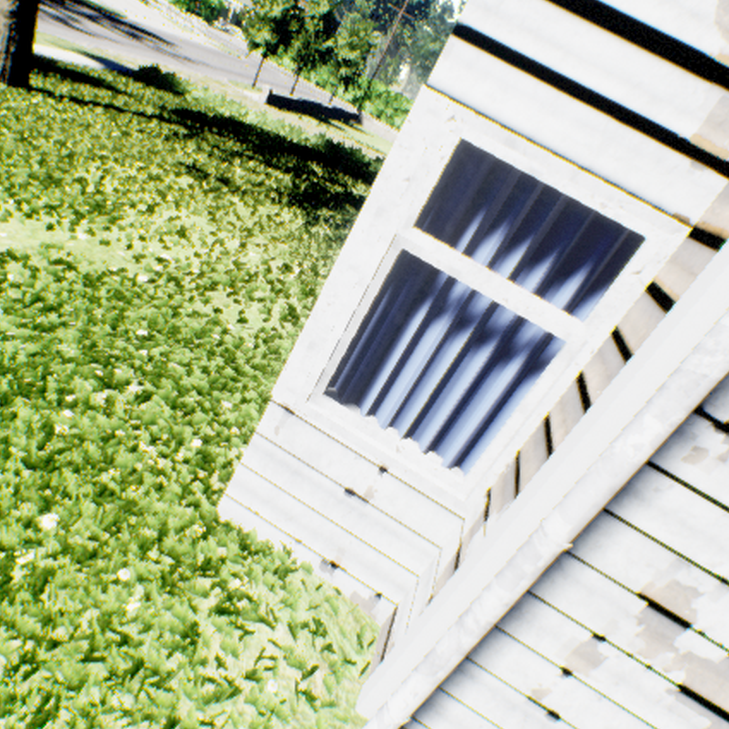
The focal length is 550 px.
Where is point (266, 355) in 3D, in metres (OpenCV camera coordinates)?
(-0.92, -0.09, 5.07)

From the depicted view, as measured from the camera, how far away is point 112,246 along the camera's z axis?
19.9 ft

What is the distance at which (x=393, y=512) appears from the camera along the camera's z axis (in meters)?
2.89

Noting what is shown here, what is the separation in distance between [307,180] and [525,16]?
11.7m

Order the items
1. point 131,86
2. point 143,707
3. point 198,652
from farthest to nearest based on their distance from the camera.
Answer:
point 131,86, point 198,652, point 143,707

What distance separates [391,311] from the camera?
2.72m

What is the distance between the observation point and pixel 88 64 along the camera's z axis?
713 inches

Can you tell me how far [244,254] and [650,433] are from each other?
6274mm

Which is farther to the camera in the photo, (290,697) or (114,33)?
(114,33)

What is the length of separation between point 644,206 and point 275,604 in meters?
2.54

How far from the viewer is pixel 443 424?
2.88 metres

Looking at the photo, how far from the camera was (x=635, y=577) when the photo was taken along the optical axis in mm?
2059

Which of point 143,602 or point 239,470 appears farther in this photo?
point 239,470

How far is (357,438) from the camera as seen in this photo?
278 cm

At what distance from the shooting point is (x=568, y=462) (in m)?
1.95

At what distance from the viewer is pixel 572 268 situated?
8.33 feet

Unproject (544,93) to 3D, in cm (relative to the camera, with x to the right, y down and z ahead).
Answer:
(67, -102, 206)

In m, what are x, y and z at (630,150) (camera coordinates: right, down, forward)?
(0.98, -0.80, 2.05)

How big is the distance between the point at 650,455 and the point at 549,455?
44 centimetres

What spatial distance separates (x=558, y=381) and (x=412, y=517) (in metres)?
1.03

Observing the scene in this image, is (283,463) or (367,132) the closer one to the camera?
(283,463)

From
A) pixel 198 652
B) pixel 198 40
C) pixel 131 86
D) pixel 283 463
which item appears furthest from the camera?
pixel 198 40

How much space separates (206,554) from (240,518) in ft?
0.96
